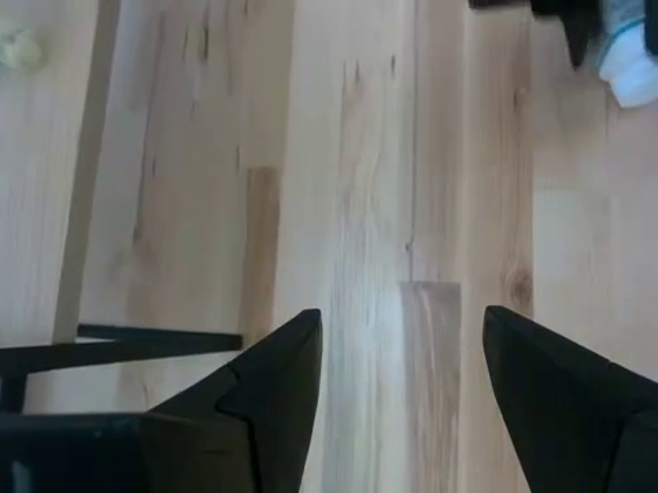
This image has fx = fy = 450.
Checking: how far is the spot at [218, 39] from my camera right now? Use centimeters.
37.8 cm, roughly.
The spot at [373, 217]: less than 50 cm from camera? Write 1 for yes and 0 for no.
1
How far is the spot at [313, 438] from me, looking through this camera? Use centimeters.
Approximately 29.8 cm.
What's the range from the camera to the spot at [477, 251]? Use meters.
Around 0.280 m.
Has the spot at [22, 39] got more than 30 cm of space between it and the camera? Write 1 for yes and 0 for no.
0
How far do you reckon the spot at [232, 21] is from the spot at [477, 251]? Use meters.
Looks like 0.277 m.
